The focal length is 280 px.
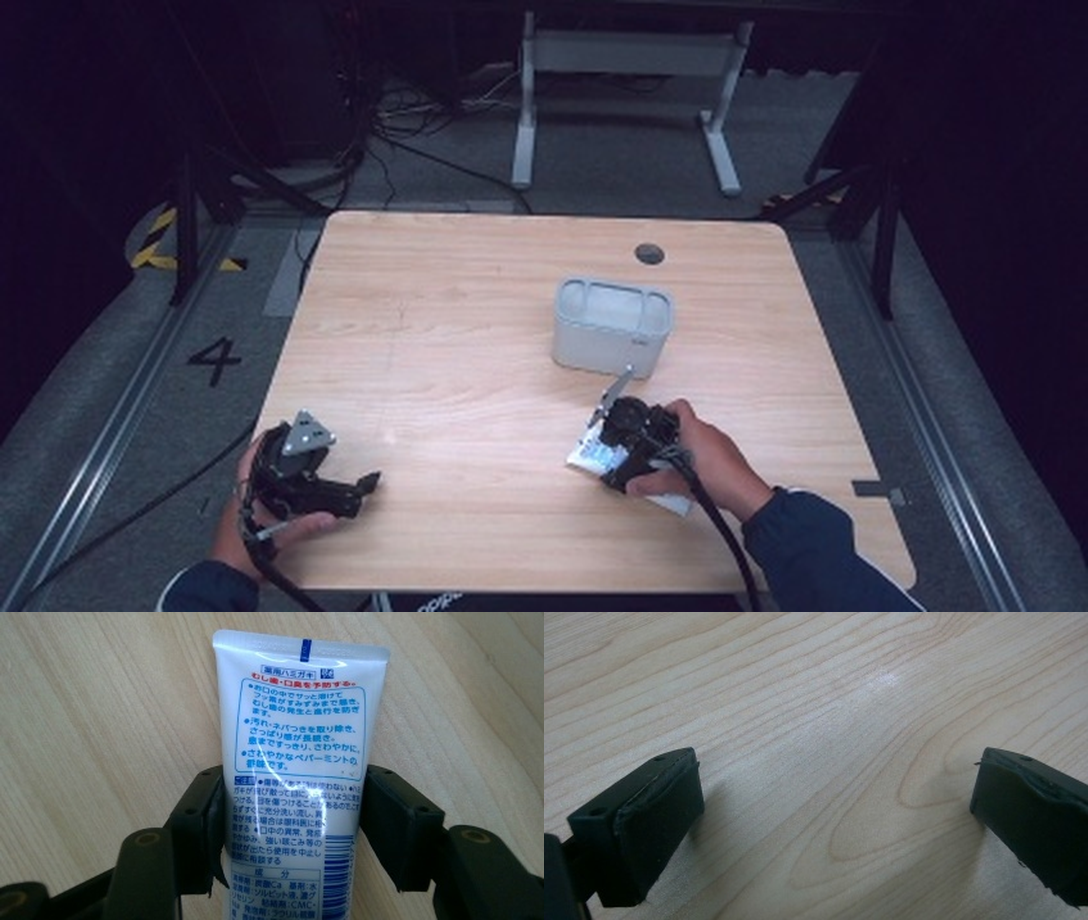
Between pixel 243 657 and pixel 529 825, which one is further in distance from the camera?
pixel 529 825

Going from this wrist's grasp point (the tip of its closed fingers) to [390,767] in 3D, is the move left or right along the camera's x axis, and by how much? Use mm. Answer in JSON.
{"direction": "right", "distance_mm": 38}

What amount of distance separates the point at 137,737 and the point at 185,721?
0.02 meters

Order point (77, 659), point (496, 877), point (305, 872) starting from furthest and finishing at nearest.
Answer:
point (77, 659) → point (305, 872) → point (496, 877)

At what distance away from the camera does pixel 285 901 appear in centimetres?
7.6

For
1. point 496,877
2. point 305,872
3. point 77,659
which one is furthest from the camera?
point 77,659

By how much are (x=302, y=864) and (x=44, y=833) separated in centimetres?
10.3

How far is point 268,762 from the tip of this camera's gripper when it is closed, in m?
0.04

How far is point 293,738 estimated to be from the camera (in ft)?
0.26

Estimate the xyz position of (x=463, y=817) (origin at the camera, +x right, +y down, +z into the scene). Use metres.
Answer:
(0.076, 0.021, 0.109)

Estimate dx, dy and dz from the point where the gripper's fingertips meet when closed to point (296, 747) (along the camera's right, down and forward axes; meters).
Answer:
(-0.002, -0.012, -0.034)

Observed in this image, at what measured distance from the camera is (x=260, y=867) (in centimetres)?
7.6

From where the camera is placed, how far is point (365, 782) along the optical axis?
0.278 feet

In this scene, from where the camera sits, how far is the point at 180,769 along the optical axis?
10.8 cm

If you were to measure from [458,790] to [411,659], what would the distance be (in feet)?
0.18

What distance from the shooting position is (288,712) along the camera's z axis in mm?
79

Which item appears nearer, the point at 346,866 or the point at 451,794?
the point at 346,866

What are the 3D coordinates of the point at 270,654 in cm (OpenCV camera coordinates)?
(0.0, -3.2, 8.0)

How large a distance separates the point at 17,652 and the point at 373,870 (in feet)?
0.53

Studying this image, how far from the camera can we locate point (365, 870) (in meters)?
0.11

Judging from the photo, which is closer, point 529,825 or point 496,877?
point 496,877

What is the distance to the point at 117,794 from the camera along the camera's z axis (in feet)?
0.35

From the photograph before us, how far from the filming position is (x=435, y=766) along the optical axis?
0.11 metres

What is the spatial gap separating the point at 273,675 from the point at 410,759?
0.06 metres

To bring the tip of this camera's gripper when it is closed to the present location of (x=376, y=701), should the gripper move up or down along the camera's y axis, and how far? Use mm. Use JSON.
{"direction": "up", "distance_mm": 26}

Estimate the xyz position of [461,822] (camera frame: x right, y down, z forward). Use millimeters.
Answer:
(75, 23, 109)
